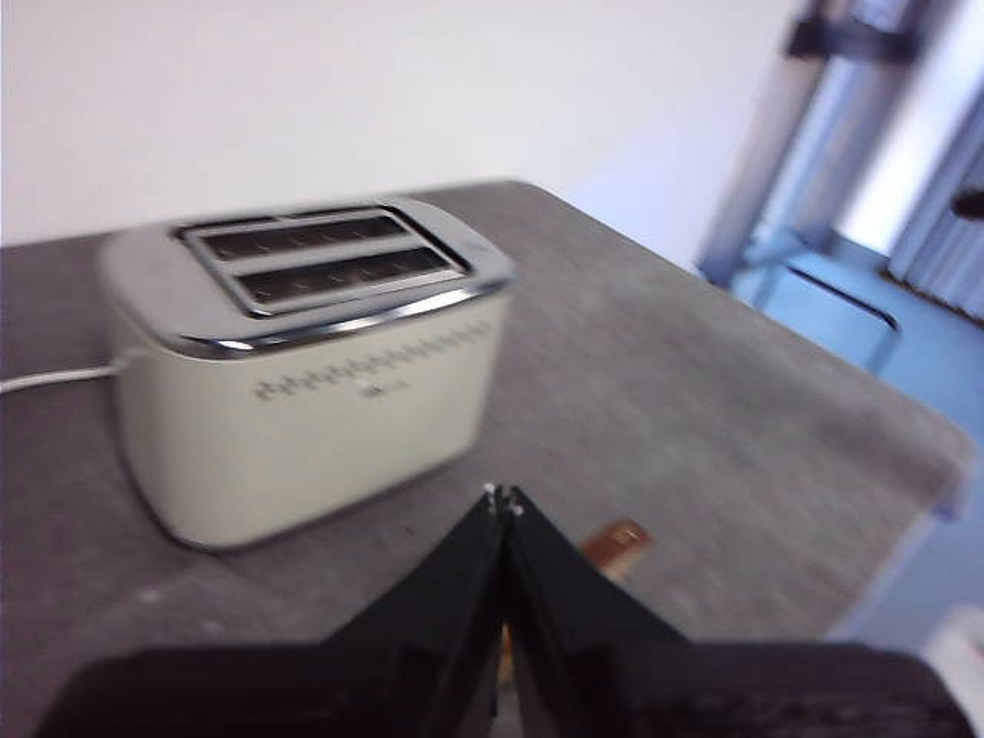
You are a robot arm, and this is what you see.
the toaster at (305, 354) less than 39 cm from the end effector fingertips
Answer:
yes
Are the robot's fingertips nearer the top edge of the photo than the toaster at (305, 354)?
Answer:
no
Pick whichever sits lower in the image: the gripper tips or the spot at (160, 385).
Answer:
the gripper tips
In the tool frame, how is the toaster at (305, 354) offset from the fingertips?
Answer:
left 11.0 cm, down 5.6 cm, forward 25.3 cm
